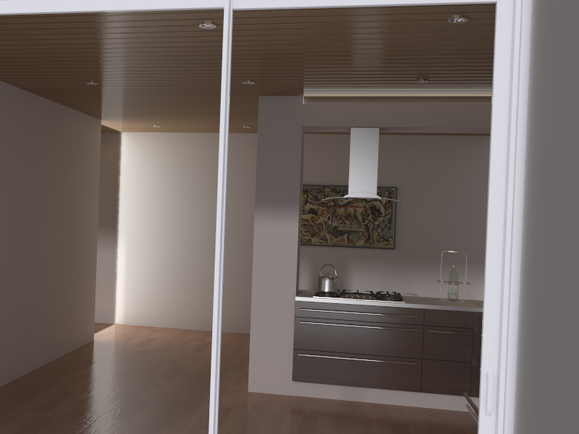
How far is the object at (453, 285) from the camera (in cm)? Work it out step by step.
Edge pixels: (452, 265), (452, 301)
Real span ≈ 32.0 cm
Span in the image = 301 − 265 = 36 px
Focal length ≈ 680 px
Depth = focal length × real span ÷ span in the image = 680 × 32.0 ÷ 36 = 604.4 cm
